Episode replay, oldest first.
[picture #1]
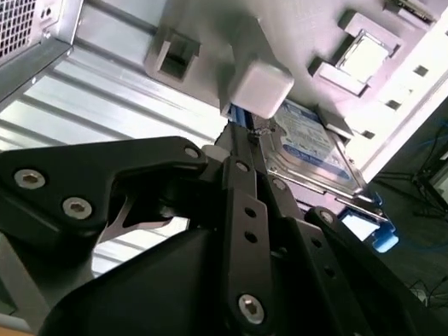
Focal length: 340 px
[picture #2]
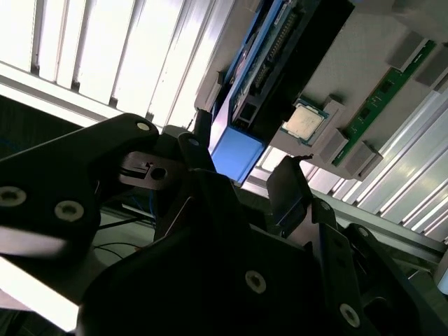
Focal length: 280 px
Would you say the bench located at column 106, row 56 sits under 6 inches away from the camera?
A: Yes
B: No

B

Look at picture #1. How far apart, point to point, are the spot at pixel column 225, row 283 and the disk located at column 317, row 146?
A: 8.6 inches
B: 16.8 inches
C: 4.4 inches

A

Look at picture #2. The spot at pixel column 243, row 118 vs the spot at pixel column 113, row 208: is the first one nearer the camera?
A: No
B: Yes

B

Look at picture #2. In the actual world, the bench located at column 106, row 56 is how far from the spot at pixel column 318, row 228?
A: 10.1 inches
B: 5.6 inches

A

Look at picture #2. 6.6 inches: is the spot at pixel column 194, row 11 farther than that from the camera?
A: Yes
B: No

A

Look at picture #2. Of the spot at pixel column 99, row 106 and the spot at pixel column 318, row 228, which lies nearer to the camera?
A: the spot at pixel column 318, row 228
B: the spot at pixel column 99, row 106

A

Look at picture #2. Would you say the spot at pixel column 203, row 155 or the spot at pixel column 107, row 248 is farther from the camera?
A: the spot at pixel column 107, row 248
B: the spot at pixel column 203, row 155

A

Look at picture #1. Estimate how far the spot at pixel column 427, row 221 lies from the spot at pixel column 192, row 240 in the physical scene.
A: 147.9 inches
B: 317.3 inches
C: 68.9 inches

C

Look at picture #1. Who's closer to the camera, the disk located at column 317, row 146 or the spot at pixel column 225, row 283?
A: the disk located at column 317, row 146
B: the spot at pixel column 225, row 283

B

